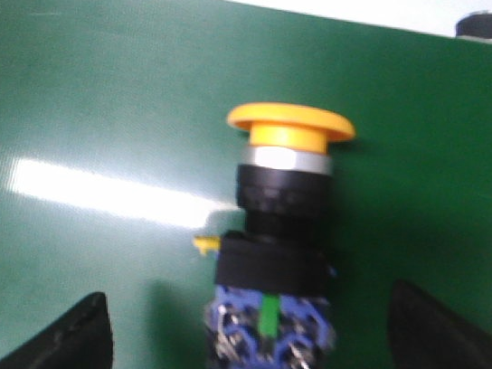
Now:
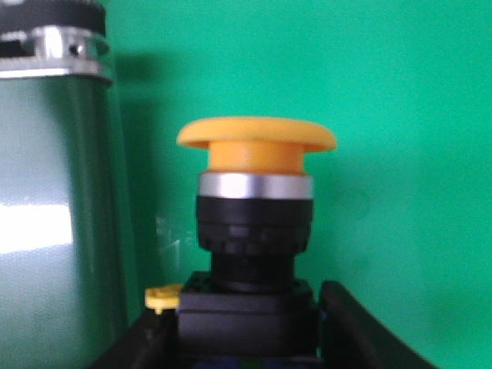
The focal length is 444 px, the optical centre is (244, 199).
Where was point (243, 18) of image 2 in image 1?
out of view
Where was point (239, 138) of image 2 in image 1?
moved
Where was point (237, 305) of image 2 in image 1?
moved
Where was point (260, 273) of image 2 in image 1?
moved
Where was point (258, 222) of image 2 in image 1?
moved
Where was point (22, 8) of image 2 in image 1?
out of view
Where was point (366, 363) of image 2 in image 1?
on the gripper
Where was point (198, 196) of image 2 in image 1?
moved
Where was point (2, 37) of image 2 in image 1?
out of view
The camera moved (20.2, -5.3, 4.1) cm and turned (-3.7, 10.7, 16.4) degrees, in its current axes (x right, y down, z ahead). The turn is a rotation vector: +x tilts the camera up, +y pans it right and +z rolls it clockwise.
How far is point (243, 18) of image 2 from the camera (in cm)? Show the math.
Same point in image 1: out of view, so can't triangulate
Estimated depth ≈ 22.1 cm
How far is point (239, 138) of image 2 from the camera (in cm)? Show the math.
Same point in image 1: it moved, so can't triangulate
Estimated depth ≈ 9.8 cm
